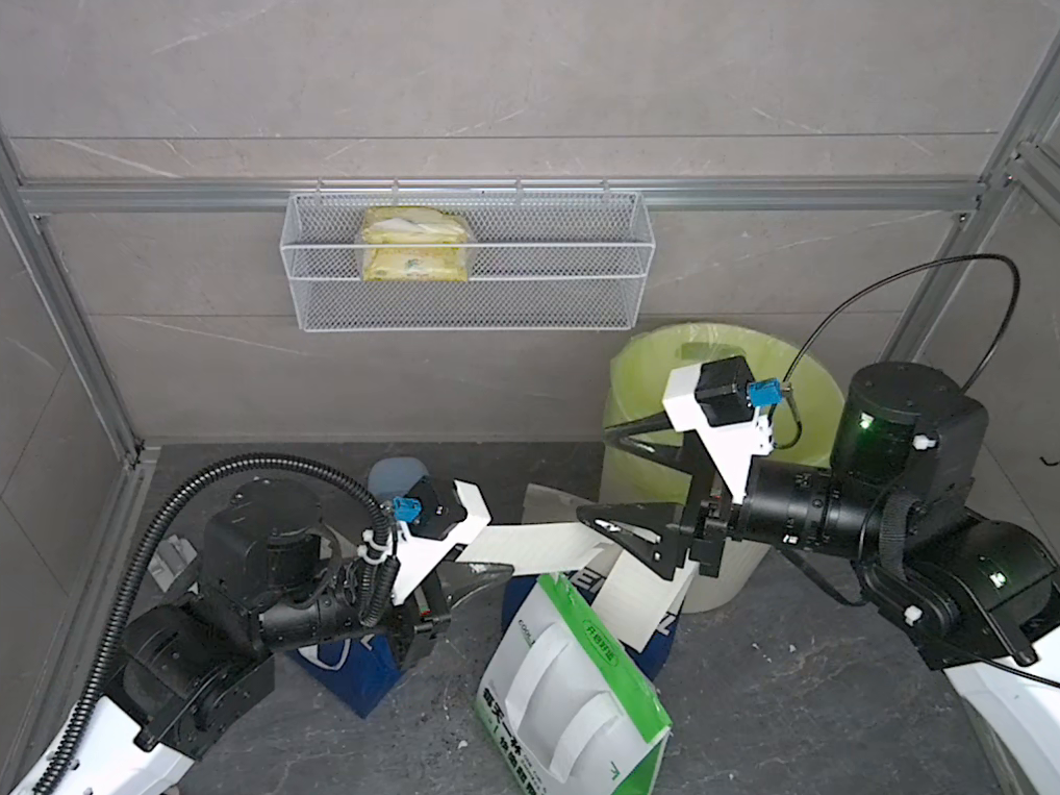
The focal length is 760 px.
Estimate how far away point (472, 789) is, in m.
0.882
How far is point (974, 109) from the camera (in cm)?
87.3
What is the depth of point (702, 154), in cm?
91.5
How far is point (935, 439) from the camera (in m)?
0.409
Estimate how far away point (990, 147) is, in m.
0.906
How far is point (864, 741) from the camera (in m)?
0.914
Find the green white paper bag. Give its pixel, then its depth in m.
(581, 730), 0.685 m
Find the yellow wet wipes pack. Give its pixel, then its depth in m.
(400, 244), 0.887 m
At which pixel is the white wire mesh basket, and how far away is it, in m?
(522, 269), 0.902 m
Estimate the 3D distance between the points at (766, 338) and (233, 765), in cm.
82.8
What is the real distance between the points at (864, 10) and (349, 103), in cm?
55.8
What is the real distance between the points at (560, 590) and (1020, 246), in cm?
72.7
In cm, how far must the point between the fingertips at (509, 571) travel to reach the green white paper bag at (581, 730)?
19.6
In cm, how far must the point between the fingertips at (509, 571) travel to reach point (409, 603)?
10.6
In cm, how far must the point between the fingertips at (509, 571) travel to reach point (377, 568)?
11.4
